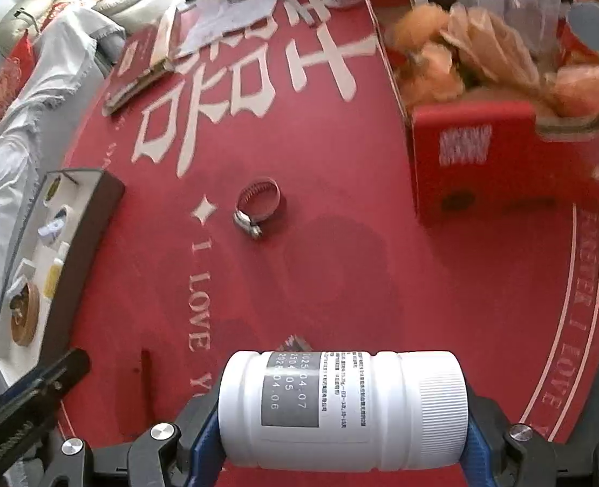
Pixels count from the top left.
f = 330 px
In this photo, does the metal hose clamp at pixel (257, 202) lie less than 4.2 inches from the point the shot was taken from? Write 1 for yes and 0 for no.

0

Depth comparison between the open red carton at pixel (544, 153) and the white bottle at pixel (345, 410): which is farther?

open red carton

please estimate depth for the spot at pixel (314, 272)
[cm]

20.4

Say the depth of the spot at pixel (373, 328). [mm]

178

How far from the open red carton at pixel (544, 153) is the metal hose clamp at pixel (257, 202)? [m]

0.187

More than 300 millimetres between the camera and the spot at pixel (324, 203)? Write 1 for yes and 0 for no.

0

